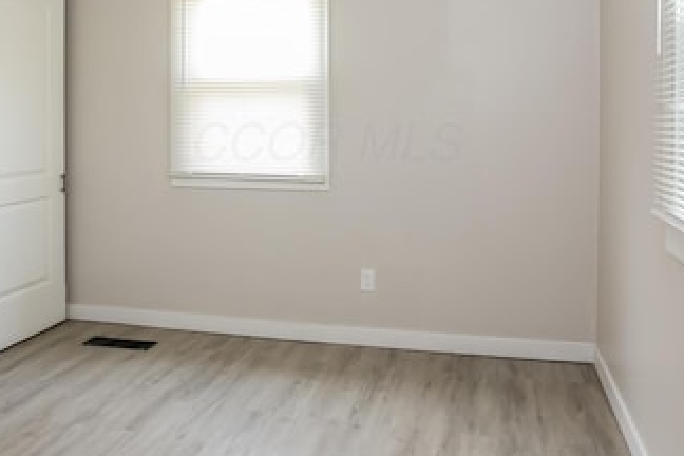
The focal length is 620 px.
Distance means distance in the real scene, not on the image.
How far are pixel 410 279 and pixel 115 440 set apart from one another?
1762mm

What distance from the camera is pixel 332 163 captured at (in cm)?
369

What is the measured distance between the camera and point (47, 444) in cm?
271

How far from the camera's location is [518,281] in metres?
3.58

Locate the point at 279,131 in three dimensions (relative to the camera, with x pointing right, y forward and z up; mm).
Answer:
(-384, 3737, 598)

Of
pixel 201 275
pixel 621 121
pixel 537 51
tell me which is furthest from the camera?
pixel 201 275

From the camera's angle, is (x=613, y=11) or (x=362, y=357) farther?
(x=362, y=357)

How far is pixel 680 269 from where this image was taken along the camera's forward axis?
77.9 inches

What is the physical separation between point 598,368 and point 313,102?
212 centimetres

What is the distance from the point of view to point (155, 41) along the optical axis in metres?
3.82

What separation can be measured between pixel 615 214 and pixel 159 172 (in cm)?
267

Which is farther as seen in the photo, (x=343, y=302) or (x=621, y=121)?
(x=343, y=302)

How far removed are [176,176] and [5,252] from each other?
3.50 ft

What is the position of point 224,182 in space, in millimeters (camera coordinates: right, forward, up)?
(-737, 3863, 298)

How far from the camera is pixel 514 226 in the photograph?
3537 millimetres

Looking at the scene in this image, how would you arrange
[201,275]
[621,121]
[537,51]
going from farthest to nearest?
[201,275]
[537,51]
[621,121]

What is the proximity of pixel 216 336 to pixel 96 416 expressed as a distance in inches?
43.0

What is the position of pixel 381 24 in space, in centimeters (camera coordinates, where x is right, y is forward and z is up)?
(22, 349, 119)

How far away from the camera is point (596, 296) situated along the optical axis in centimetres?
350

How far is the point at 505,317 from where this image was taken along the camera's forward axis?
3634 millimetres

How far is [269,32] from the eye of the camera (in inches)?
144

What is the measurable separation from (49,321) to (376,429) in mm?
2380
